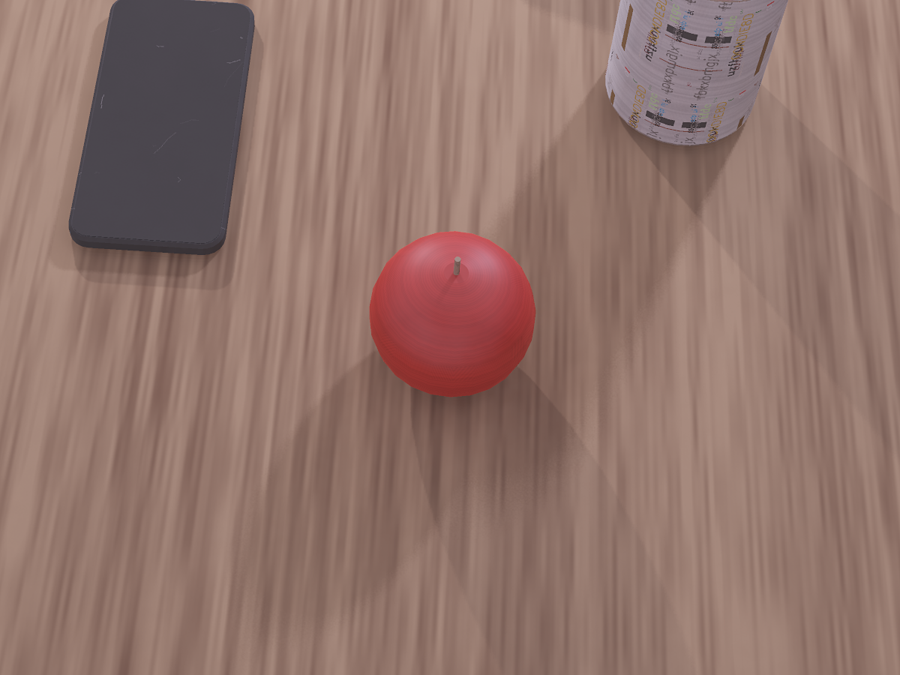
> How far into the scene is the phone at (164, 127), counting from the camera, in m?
The phone at (164, 127) appears at a camera distance of 0.782 meters.
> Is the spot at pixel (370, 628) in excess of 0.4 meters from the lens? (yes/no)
Yes.
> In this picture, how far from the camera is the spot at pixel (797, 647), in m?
The distance from the camera to the spot at pixel (797, 647) is 0.674 meters.
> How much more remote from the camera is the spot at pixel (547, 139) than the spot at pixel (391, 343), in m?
Depth-wise, the spot at pixel (547, 139) exceeds the spot at pixel (391, 343) by 0.113 meters.
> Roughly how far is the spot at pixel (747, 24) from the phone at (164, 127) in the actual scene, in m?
The phone at (164, 127) lies at a distance from the spot at pixel (747, 24) of about 0.273 meters.
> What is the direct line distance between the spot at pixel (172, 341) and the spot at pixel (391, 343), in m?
The distance of the spot at pixel (172, 341) from the spot at pixel (391, 343) is about 0.109 meters.
